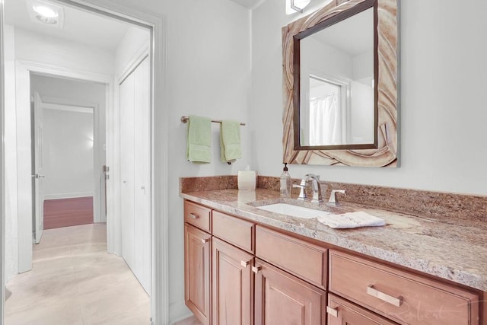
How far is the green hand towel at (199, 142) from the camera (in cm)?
181.2
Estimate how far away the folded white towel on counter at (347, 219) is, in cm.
94.2
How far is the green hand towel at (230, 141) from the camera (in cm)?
194.6
